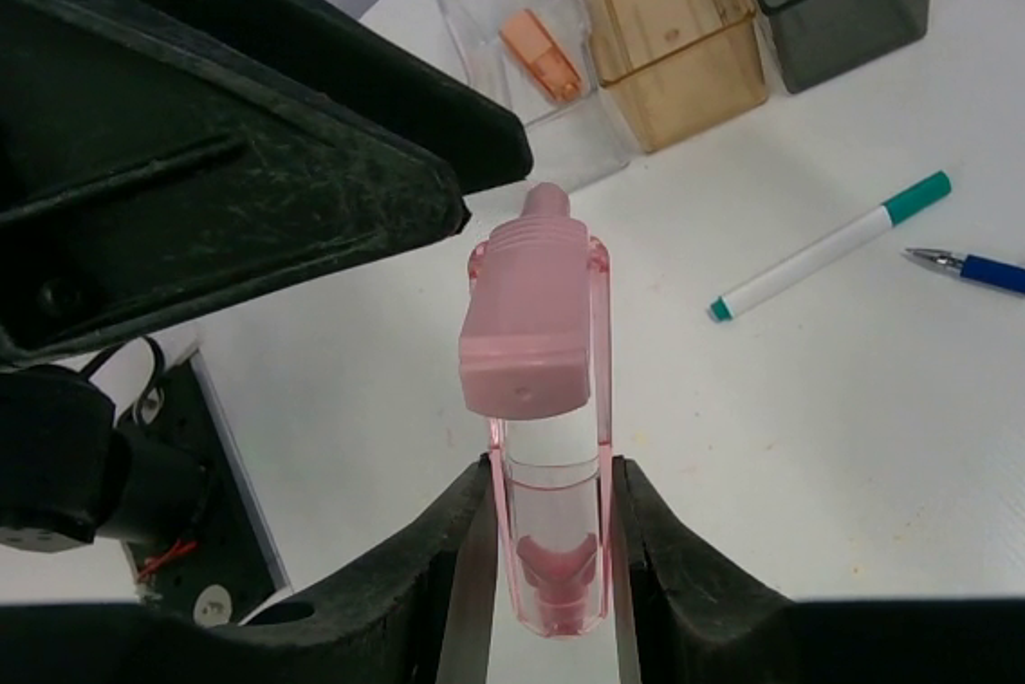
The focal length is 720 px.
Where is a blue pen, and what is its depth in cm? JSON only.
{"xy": [1000, 275], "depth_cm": 30.1}
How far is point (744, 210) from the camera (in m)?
0.368
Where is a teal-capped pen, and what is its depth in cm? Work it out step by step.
Pixel: (928, 190)
Edge pixels: (714, 315), (948, 180)
Span in pixels = √((948 − 714)² + (315 − 180)²) = 270 px
Physical span ≈ 12.2 cm
Distance from the camera = focal length × physical span ÷ span in pixels = 720 × 12.2 ÷ 270 = 32.5 cm
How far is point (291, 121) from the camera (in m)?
0.112
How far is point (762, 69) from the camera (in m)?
0.359
